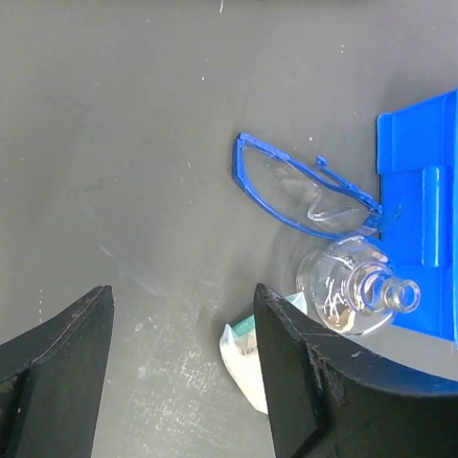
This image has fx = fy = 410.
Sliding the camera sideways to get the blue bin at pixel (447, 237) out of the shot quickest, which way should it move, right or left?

left

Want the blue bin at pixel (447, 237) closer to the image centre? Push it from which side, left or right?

right

